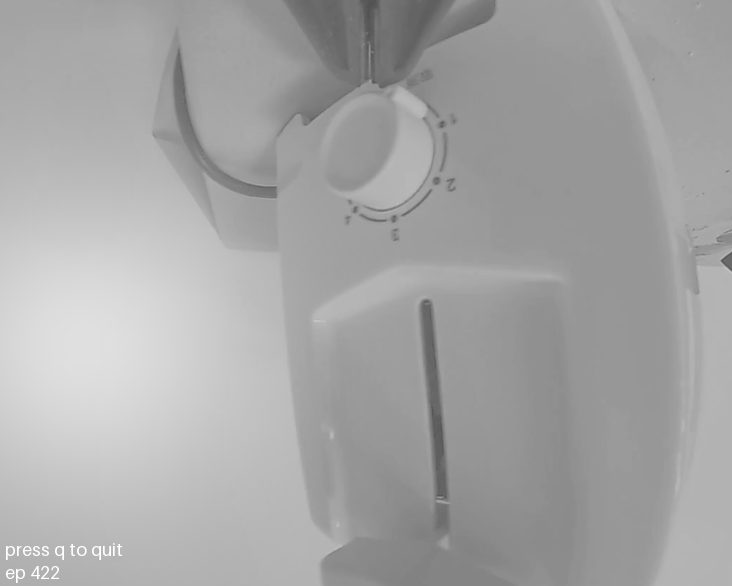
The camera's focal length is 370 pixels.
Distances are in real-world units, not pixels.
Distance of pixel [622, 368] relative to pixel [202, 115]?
16.1 centimetres

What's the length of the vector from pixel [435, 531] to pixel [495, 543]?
1.9 centimetres

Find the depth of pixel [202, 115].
13.2 centimetres

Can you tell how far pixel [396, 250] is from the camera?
9.5 centimetres

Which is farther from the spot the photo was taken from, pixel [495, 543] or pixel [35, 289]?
pixel [35, 289]

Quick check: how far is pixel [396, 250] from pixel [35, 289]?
33.6 centimetres

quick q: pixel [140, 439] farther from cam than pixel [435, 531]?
yes

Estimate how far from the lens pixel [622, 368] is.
6.2 centimetres

